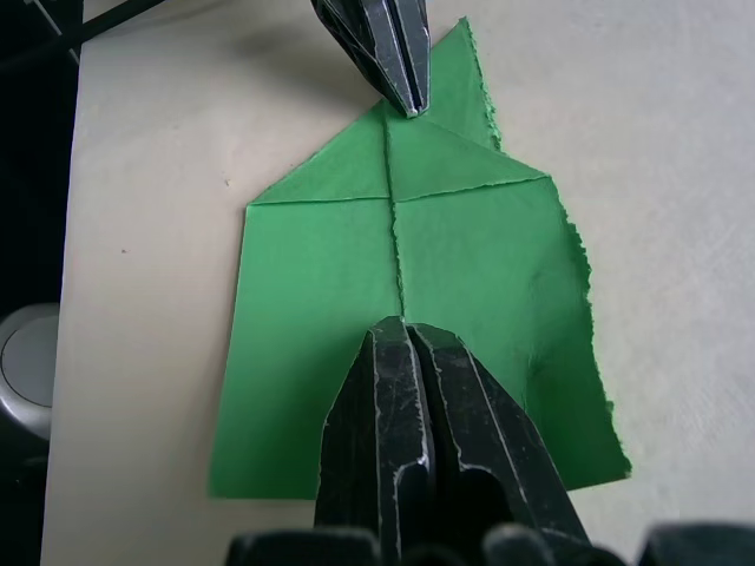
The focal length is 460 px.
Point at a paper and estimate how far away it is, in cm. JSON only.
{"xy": [409, 218], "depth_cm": 12.1}
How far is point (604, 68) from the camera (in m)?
0.138
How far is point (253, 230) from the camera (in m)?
0.129
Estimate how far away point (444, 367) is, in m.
0.075
